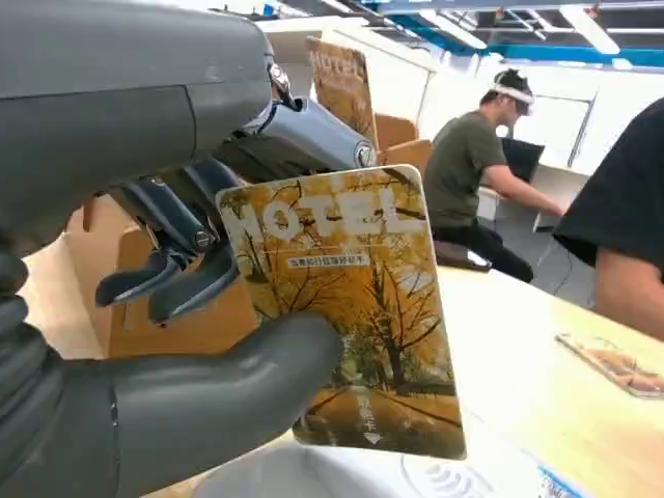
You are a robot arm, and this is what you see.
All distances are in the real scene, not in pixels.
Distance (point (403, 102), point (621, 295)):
38.2 centimetres
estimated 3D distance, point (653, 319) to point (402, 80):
43.3 centimetres
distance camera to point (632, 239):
56.8 centimetres
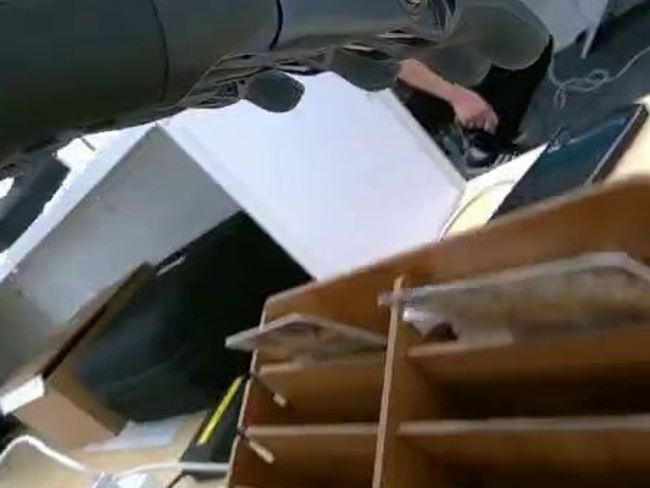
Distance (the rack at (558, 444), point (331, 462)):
10.2 centimetres
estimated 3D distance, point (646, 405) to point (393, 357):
7.2 centimetres
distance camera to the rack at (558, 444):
14.7 centimetres
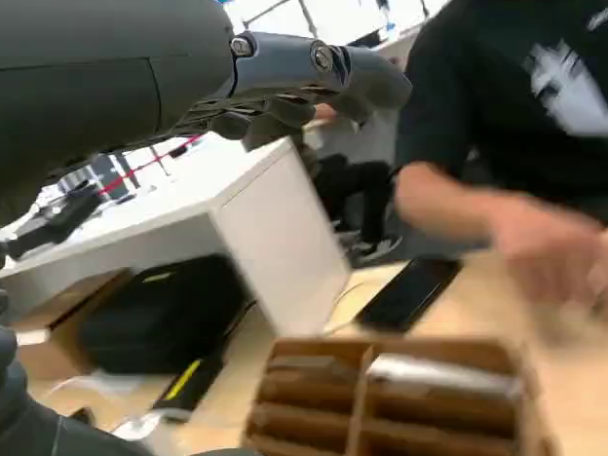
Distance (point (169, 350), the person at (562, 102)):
59.2 centimetres
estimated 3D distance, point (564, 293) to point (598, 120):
34.1 centimetres
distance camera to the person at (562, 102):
54.0 centimetres
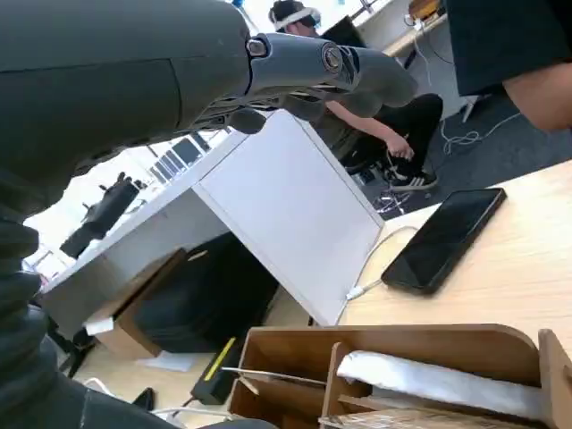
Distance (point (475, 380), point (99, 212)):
69.8 centimetres
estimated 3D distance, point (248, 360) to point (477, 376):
15.6 centimetres
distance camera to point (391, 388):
16.1 centimetres
